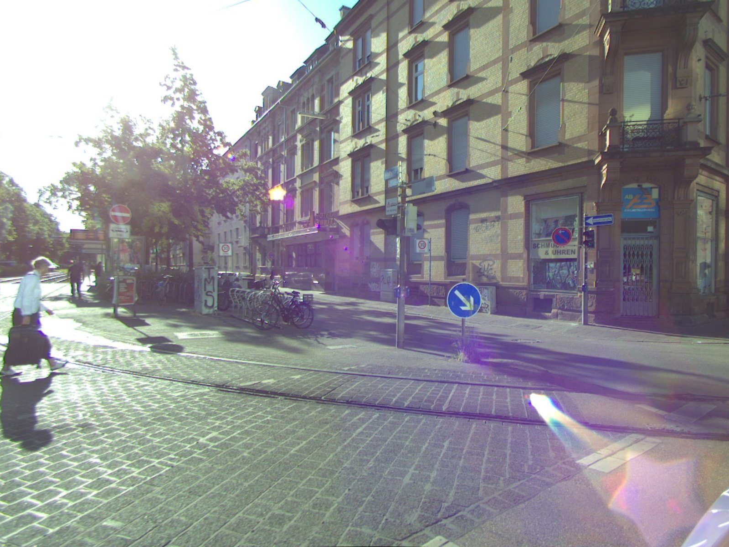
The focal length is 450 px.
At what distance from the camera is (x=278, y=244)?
40.6 metres

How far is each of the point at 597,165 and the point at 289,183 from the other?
2779 cm

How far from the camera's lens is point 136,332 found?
11.9m

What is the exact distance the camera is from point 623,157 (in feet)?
41.3

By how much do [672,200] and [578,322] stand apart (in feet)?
14.3

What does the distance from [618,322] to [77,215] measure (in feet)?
128

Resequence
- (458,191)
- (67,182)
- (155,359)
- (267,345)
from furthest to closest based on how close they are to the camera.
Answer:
1. (67,182)
2. (458,191)
3. (267,345)
4. (155,359)

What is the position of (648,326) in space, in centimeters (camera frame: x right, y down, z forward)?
(818, 146, 1287)

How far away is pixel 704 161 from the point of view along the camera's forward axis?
39.9ft

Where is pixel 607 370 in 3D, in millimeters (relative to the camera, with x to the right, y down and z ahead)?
(5747, 2198, 10599)

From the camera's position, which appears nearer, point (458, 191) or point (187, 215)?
point (458, 191)

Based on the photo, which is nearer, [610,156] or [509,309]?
[610,156]

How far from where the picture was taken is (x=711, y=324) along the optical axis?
1277 centimetres

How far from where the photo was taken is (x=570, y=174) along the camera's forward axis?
14.5 m

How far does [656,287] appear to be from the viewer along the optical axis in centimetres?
1345

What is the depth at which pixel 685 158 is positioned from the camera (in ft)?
40.9

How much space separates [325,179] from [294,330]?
20129mm

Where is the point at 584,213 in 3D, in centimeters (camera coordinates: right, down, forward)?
(691, -181, 1406)

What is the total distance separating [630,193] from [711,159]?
2.48 meters

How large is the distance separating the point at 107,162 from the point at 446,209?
26.6 m

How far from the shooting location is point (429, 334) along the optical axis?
12.3 metres

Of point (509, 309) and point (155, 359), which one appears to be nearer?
point (155, 359)

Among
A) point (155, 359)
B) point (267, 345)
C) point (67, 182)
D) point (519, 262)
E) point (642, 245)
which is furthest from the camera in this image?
point (67, 182)
